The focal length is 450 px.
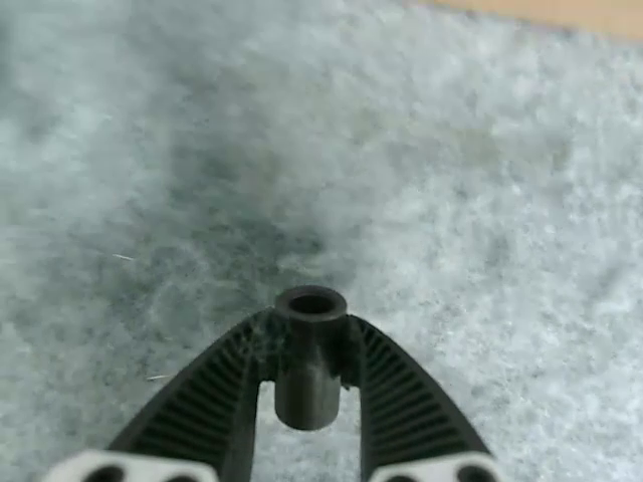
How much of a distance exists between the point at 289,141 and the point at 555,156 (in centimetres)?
10.0

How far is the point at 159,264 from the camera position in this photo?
0.171 meters

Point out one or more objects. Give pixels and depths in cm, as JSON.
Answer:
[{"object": "black sleeve", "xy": [308, 356], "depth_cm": 11.0}]

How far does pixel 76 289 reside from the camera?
0.172 meters

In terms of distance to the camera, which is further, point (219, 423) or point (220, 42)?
point (220, 42)

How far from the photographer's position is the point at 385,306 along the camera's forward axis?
6.36 inches

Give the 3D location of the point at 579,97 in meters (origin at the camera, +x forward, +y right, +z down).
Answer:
(0.172, 0.093, -0.054)

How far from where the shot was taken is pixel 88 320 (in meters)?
0.169

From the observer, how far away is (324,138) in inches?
6.96

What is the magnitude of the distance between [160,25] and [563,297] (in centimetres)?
19.1

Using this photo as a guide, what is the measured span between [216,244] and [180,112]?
5.8 cm

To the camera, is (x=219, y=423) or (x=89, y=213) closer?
(x=219, y=423)

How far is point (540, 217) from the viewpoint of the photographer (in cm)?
16.3

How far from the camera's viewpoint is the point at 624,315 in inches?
6.08

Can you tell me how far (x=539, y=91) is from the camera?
0.174 meters

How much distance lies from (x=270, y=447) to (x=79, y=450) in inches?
2.66

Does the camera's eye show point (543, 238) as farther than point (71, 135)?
No

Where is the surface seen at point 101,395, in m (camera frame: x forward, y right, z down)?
(0.163, -0.083, 0.055)
